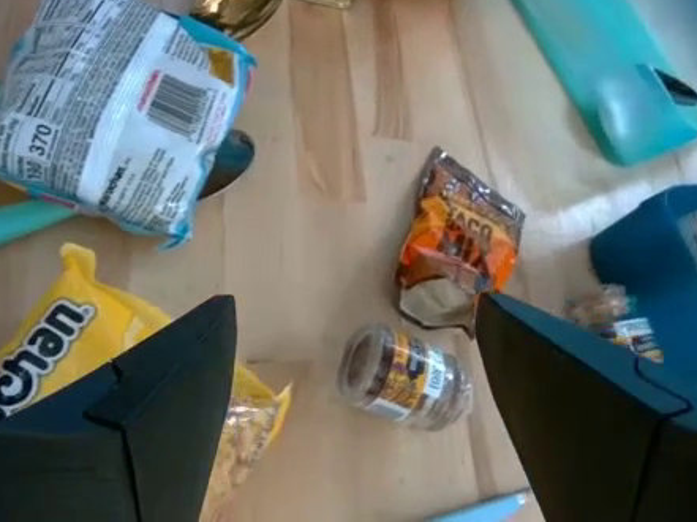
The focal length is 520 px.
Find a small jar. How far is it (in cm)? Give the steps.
Location: (405, 378)
Edge pixels: (341, 357), (472, 401)
Size in the image = sqrt((472 - 341)^2 + (401 - 357)^2) = 138 px
True size ≈ 6.6 cm
Depth = focal length * true size / size in the image = 520 * 6.6 / 138 = 24.9 cm
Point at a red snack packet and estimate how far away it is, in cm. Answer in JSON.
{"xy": [457, 245], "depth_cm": 29.5}
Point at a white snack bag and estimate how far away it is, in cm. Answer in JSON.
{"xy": [109, 103], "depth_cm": 21.3}
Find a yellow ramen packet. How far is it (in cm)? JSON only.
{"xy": [56, 355], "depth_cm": 18.3}
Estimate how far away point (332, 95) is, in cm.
33.4
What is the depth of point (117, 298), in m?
0.206
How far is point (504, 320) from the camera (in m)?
0.093
